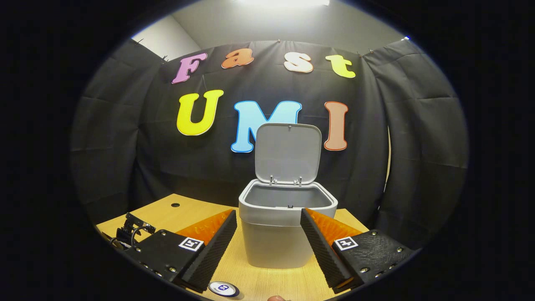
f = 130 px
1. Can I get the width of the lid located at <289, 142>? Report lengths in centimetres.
19.0 cm
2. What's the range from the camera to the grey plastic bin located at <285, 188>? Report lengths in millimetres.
398 mm
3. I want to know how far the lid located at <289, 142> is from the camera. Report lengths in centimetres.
37.2 cm
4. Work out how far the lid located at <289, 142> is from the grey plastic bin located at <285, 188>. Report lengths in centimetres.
16.0 cm
